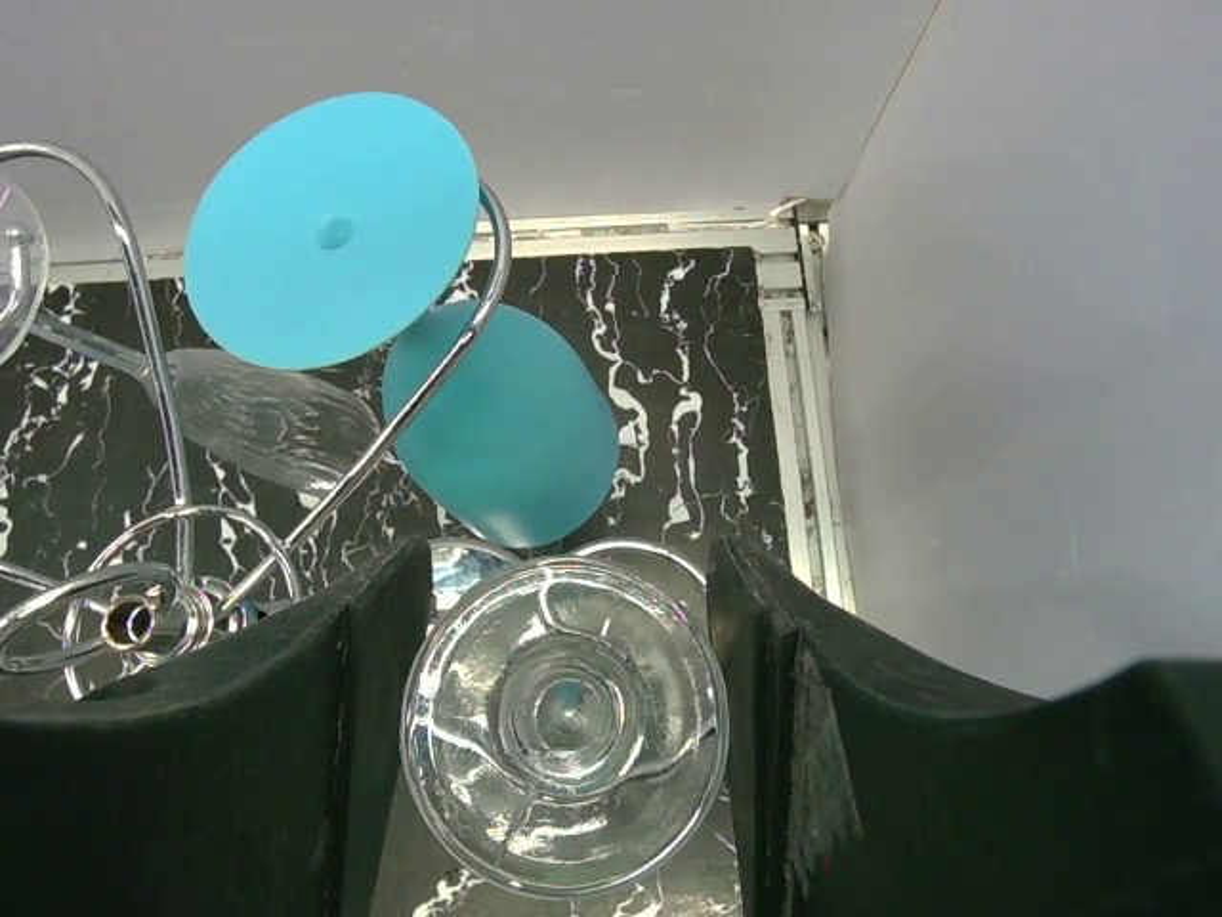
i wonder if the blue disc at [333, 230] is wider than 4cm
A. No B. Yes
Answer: B
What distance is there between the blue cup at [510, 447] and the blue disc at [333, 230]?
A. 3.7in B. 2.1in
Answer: A
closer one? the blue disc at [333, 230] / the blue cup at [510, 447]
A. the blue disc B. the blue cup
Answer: A
